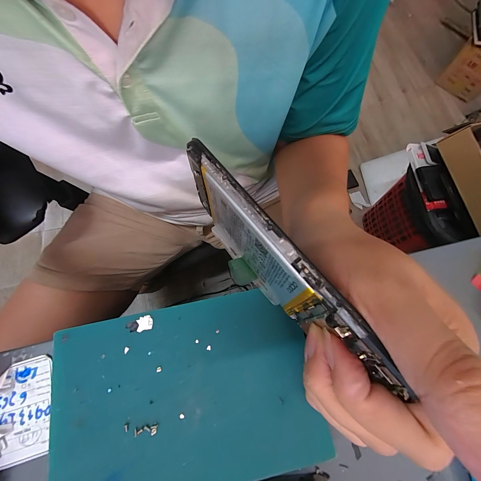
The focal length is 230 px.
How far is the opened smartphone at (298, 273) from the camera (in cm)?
13.9
